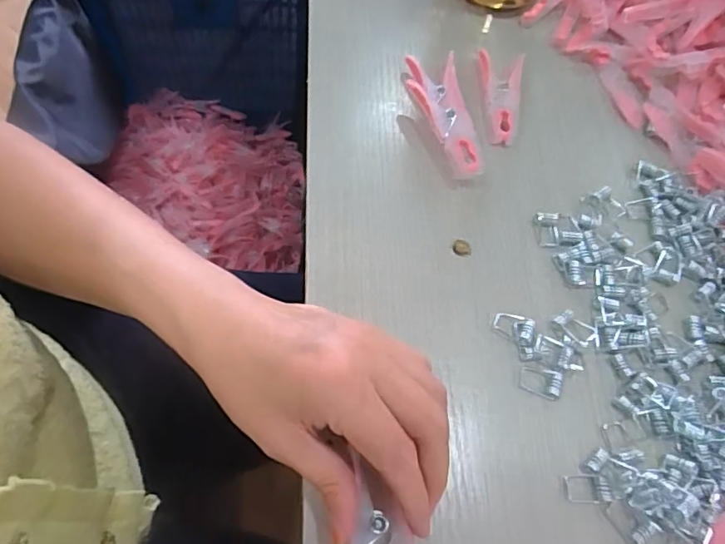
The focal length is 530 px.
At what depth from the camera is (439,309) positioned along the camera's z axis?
30.7 centimetres

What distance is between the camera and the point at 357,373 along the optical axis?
22.2cm

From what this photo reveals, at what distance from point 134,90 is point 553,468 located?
115.1 centimetres

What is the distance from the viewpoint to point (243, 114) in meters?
1.176

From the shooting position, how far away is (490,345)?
298 millimetres

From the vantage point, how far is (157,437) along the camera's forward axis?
0.462 meters

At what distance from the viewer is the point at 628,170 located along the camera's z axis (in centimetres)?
36.4

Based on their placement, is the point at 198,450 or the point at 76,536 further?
the point at 198,450

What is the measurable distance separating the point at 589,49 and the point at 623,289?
0.199 m

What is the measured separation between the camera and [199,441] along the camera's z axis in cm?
46.8

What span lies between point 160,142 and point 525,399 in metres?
0.932

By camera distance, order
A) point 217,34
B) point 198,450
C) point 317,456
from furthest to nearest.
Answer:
point 217,34 → point 198,450 → point 317,456

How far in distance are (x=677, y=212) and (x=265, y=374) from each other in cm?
28.6

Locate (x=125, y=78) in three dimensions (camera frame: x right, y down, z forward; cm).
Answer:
(-50.0, -40.7, 110.8)

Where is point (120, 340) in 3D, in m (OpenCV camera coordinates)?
(-0.208, 0.059, 0.451)

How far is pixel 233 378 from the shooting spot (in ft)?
0.792

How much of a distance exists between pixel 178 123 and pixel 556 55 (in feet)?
2.838

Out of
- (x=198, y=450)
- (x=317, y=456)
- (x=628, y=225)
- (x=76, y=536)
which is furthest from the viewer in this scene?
(x=198, y=450)

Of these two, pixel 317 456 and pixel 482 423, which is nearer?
pixel 317 456

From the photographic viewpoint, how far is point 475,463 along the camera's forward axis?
10.70 inches

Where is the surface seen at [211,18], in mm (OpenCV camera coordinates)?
(-292, -489, 1016)

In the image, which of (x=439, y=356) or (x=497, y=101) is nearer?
(x=439, y=356)

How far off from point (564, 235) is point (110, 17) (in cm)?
100.9
